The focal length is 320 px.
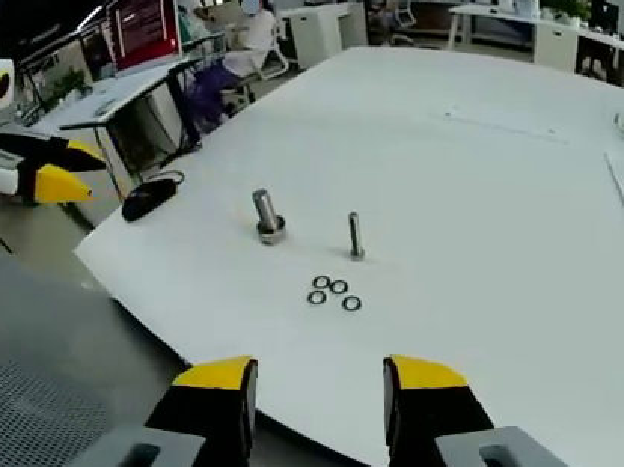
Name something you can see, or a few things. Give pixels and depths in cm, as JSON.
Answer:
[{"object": "black mouse", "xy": [149, 198], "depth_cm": 49.5}, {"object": "red monitor", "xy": [145, 14], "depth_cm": 57.0}]

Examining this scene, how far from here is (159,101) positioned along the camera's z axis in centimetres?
197.2

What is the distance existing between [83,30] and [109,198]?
411.4cm

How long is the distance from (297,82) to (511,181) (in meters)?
0.677

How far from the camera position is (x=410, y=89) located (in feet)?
2.237

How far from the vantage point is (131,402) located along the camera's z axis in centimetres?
26.1

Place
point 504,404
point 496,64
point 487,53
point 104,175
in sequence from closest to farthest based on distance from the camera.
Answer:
point 504,404 → point 496,64 → point 104,175 → point 487,53

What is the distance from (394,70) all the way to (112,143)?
5.978 ft

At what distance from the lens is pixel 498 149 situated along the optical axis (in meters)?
0.451

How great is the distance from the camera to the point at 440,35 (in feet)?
13.082

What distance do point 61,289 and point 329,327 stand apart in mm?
445

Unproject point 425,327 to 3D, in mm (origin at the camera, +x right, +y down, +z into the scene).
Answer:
(105, 87, 272)

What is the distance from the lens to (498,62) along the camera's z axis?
80.6 centimetres

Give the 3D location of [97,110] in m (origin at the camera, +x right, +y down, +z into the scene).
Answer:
(-0.465, -0.261, 0.537)

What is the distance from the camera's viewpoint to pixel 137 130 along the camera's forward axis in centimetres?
222.1

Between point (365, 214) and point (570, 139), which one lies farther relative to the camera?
point (570, 139)

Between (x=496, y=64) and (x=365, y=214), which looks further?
(x=496, y=64)

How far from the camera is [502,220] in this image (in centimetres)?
34.4
